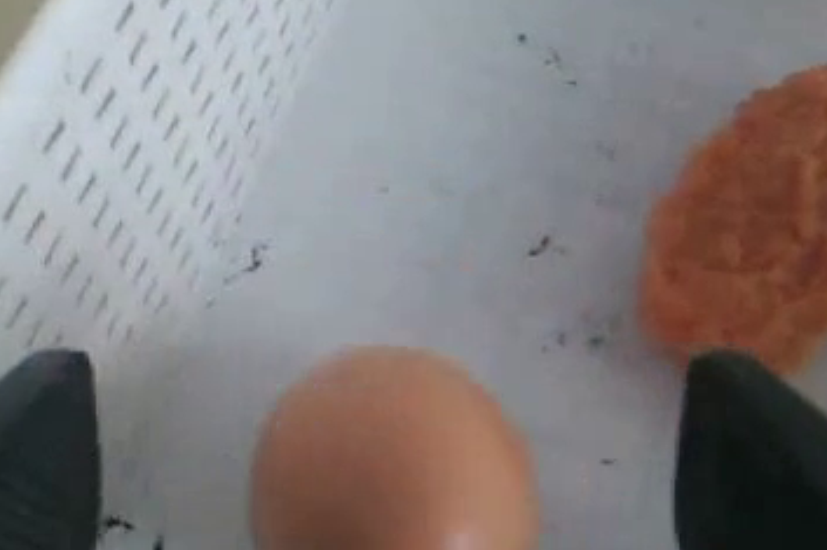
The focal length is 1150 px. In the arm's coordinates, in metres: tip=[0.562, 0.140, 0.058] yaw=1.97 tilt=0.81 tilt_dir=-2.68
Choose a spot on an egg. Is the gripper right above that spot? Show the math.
Egg: pixel (394, 499)
Going straight down, the gripper lands at: (406, 488)
Offset right in the picture ~ -0.002 m
Offset up in the picture ~ -0.001 m
Picture right, in the arm's axes = (cos(yaw), sin(yaw)) = (cos(1.97), sin(1.97)) = (-0.389, 0.921)
Picture up, in the arm's axes = (-sin(yaw), cos(yaw)) = (-0.921, -0.389)
Move = offset right * picture right + offset up * picture up = -0.002 * (-0.389, 0.921) + (-0.001) * (-0.921, -0.389) = (0.002, -0.001) m
Goal = tip + move = (0.562, 0.140) + (0.002, -0.001) = (0.564, 0.139) m
Length of the move = sqrt(0.002**2 + (-0.001)**2) = 0.002 m
Lined up (within 0.02 m)? 0.002 < 0.02, so yes
